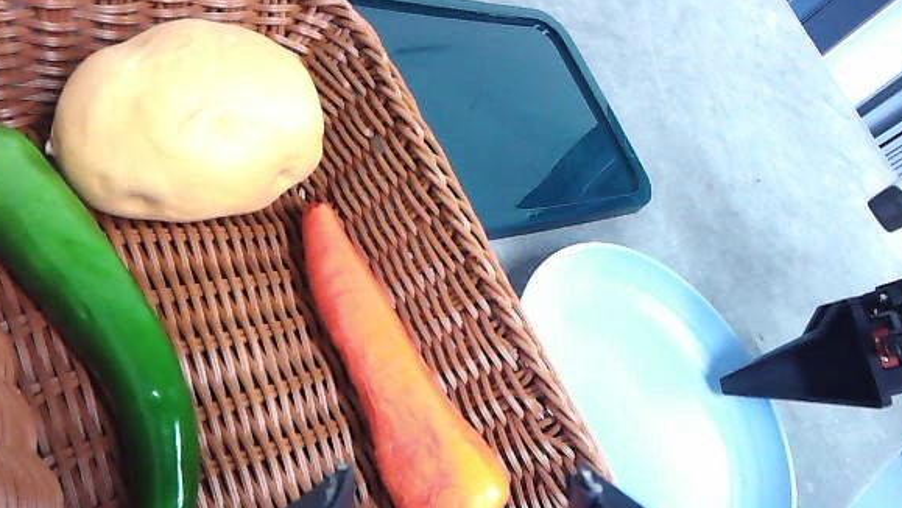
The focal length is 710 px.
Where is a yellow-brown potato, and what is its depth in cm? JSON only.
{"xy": [189, 120], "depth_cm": 22.8}
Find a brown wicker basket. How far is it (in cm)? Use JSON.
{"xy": [468, 307], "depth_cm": 28.9}
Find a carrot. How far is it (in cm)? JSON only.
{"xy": [396, 385], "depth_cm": 26.0}
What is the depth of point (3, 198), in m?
0.21
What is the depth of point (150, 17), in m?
0.26
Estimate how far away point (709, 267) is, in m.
0.52
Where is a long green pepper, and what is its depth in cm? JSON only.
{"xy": [94, 332], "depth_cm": 21.5}
